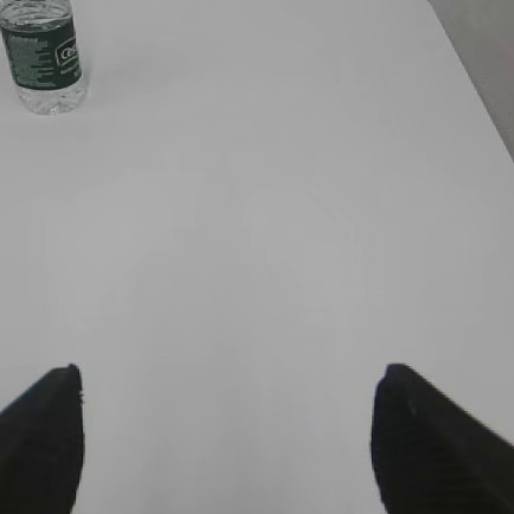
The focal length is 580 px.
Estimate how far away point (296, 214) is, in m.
0.461
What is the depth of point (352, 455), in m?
0.330
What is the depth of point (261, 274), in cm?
41.7
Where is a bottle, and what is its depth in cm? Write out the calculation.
Position in the image: (36, 26)
Endpoints: (9, 60), (76, 46)
Size in pixels = √((76 − 9)² + (60 − 46)²) = 68 px
Physical size ≈ 5.7 cm
Distance = focal length × physical size ÷ size in pixels = 580 × 5.7 ÷ 68 = 48.6 cm
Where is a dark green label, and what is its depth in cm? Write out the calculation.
Position in the image: (44, 58)
Endpoints: (10, 60), (78, 49)
Size in pixels = √((78 − 10)² + (60 − 49)²) = 69 px
Physical size ≈ 5.7 cm
Distance = focal length × physical size ÷ size in pixels = 580 × 5.7 ÷ 69 = 47.9 cm
